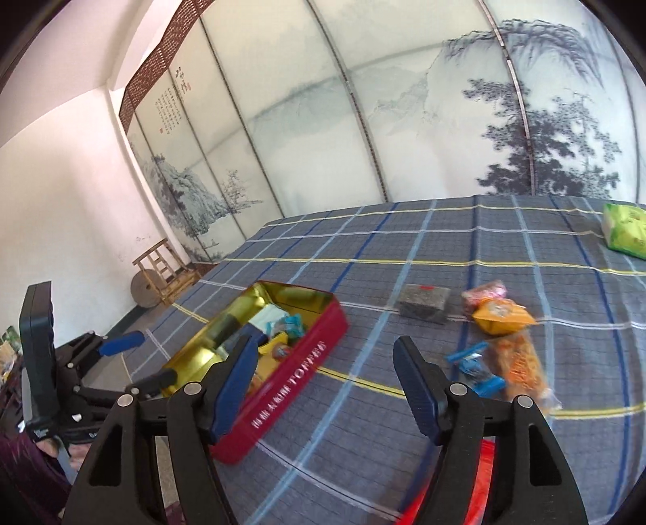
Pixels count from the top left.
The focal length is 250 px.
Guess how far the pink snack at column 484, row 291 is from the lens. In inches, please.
9.1 inches
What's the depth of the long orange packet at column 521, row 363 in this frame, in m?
0.159 meters
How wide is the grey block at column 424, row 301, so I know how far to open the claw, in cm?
4.2 centimeters
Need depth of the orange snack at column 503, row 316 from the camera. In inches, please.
7.5 inches
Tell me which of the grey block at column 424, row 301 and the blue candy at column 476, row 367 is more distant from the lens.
the grey block
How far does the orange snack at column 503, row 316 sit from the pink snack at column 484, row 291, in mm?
47 millimeters
